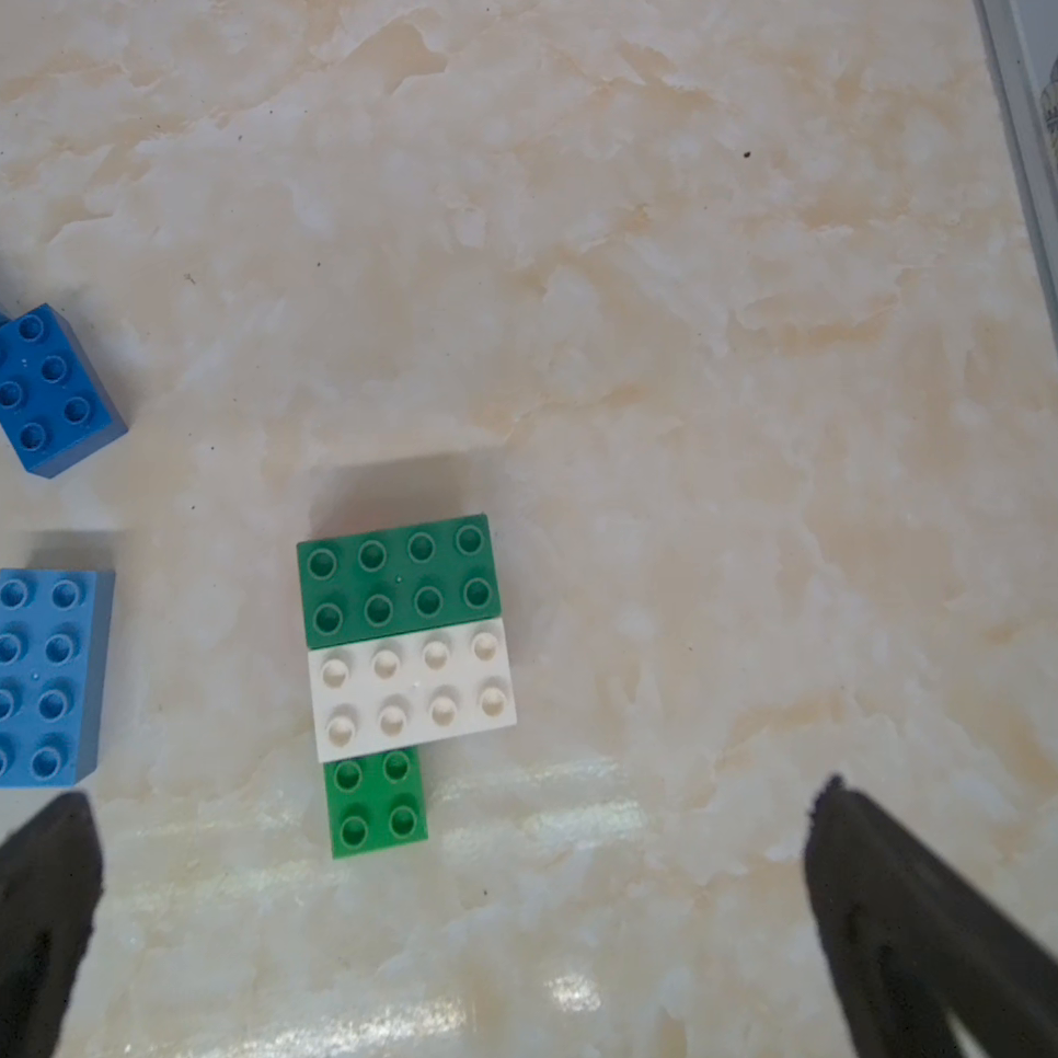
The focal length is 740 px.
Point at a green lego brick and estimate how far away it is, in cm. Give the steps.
Location: (413, 578)
Edges: (302, 597), (494, 566)
Span in pixels = √((494 − 302)² + (597 − 566)²) = 194 px
True span ≈ 6.4 cm
Distance = focal length × true span ÷ span in pixels = 740 × 6.4 ÷ 194 = 24.4 cm
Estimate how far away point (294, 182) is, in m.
0.308
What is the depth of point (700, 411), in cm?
31.1
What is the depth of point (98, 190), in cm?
29.7
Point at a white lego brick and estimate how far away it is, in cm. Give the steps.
Location: (413, 688)
Edges: (313, 708), (511, 670)
Span in pixels = √((511 − 313)² + (708 − 670)²) = 202 px
True span ≈ 6.5 cm
Distance = focal length × true span ÷ span in pixels = 740 × 6.5 ÷ 202 = 23.8 cm
